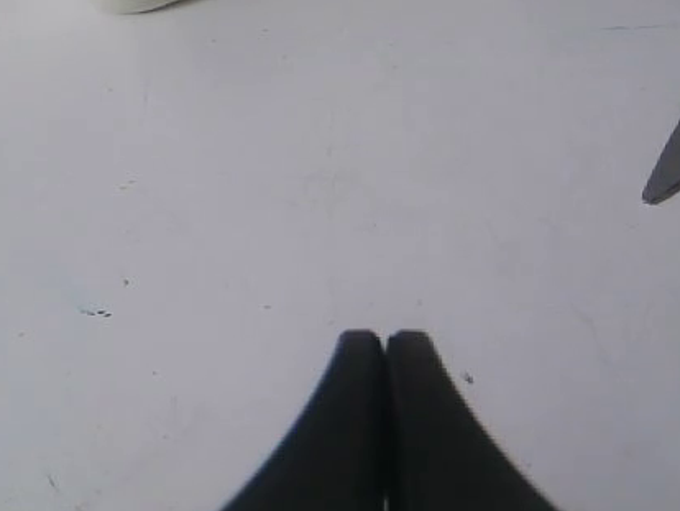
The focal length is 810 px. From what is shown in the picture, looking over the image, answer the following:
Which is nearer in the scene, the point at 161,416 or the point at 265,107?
the point at 161,416

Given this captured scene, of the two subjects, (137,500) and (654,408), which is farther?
(137,500)

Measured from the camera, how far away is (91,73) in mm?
451

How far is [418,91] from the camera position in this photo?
1.239 feet

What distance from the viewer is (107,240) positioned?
0.355 metres

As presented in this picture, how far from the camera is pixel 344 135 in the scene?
0.368 metres

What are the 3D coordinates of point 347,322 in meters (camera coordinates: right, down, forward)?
(0.003, 0.024, 0.296)

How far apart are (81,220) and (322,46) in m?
0.151

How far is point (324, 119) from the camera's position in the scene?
0.379 m

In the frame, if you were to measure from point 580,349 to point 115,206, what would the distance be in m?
0.213

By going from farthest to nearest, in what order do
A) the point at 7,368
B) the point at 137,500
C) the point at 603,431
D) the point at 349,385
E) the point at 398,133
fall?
the point at 398,133 → the point at 7,368 → the point at 137,500 → the point at 603,431 → the point at 349,385

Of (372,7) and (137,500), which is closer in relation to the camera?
(137,500)

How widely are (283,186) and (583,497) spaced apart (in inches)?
7.05

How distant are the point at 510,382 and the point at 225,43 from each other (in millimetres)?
264

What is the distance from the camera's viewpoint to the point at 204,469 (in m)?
0.272

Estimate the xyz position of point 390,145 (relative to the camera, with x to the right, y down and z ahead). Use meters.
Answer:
(0.022, -0.049, 0.356)

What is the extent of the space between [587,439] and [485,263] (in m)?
0.076

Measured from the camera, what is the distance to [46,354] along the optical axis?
31.9 centimetres

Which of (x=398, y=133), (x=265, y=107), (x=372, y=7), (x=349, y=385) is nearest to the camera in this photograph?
(x=349, y=385)

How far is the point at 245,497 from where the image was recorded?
0.079m

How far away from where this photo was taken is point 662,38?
0.365 metres

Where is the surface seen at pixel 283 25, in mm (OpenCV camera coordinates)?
(-32, -128, 442)

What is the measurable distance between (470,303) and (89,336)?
14.6 cm
